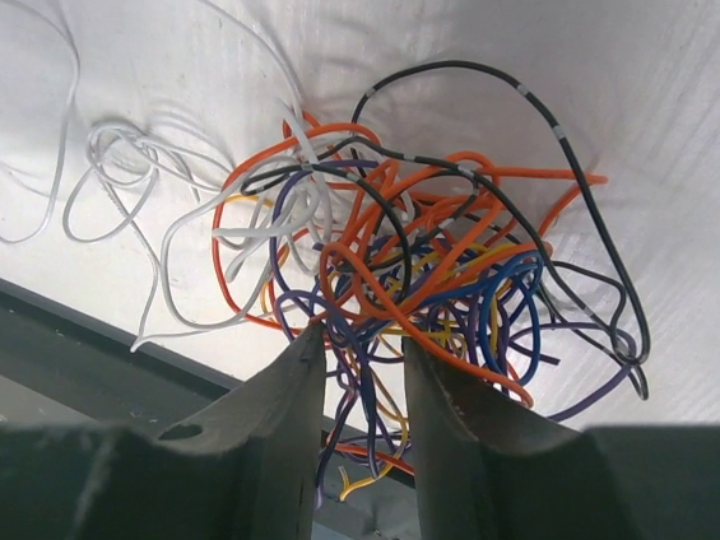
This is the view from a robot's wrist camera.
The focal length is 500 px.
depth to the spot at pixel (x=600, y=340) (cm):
15.7
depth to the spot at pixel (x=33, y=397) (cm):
45.1
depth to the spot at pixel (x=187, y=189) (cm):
18.3
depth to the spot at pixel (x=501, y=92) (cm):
11.7
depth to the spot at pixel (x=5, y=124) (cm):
19.8
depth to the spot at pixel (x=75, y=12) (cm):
14.8
